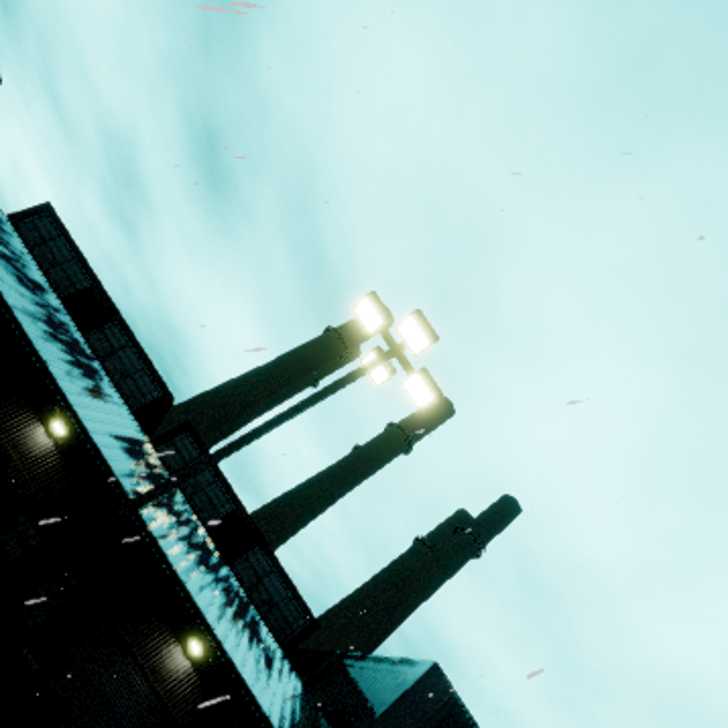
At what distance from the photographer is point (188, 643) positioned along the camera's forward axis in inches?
915

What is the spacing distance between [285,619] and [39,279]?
1713 centimetres

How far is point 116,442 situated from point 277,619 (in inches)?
459

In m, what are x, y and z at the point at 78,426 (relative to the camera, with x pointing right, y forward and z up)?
(-8.26, 18.67, -1.83)

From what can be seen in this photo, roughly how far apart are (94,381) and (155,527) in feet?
22.4

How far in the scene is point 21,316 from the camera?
19.7 metres

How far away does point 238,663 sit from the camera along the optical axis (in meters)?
18.5

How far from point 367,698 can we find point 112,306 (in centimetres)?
1998

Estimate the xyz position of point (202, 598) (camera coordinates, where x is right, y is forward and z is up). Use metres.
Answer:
(-4.85, 19.06, -7.02)

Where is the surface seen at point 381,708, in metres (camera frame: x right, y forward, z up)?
(0.45, 18.06, -9.82)

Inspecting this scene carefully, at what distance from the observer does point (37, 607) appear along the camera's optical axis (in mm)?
21954

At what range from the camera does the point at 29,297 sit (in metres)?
22.0

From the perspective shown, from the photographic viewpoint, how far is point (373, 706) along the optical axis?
60.9ft

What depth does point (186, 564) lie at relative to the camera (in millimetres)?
19726

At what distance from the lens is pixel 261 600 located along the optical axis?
91.1 feet

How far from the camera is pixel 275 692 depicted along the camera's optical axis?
20173mm
